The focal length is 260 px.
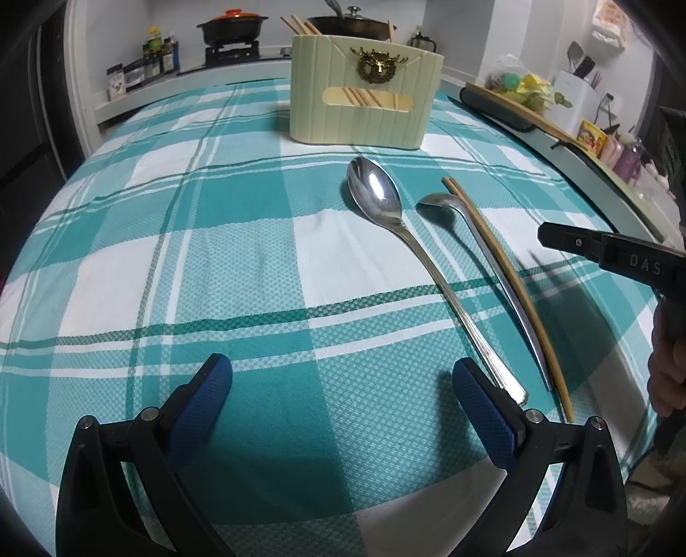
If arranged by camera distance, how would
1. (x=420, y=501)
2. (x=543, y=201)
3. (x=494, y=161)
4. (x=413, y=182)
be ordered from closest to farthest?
(x=420, y=501) < (x=413, y=182) < (x=543, y=201) < (x=494, y=161)

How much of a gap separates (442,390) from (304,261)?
0.333ft

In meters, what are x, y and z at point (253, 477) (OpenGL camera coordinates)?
(-0.035, -0.076, -0.080)

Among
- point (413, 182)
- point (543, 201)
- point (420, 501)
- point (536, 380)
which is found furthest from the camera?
point (543, 201)

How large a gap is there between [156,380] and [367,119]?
0.286 meters

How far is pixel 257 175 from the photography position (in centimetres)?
20.8

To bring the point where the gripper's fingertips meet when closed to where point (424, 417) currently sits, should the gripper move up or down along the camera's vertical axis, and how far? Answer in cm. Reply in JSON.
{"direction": "down", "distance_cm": 2.4}

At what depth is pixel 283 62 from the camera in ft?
1.590

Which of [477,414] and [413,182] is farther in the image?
[413,182]

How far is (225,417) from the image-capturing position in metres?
0.094

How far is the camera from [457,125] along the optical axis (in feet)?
1.262

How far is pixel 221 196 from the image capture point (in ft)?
0.607

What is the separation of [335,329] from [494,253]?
0.434ft

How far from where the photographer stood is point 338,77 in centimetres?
19.8

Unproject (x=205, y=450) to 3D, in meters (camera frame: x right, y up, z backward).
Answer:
(-0.056, -0.069, -0.083)

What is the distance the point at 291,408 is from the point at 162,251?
13.0 cm

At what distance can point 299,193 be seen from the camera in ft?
0.636

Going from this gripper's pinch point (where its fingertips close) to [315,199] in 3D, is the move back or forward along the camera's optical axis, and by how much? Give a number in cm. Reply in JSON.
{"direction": "forward", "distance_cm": 5.9}

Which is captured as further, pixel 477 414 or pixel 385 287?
pixel 385 287

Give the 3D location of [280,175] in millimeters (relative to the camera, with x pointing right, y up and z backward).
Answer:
(-52, 92, -208)

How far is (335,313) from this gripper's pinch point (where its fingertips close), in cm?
2.0

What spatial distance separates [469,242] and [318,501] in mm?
187

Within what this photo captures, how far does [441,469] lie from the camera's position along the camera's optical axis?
8.6 centimetres

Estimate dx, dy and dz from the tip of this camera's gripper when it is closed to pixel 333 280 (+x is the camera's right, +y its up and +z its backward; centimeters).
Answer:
(-0.4, 3.7, -1.4)

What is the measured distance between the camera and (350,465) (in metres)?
0.087

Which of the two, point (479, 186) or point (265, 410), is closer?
point (265, 410)

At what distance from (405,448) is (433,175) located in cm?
23.8
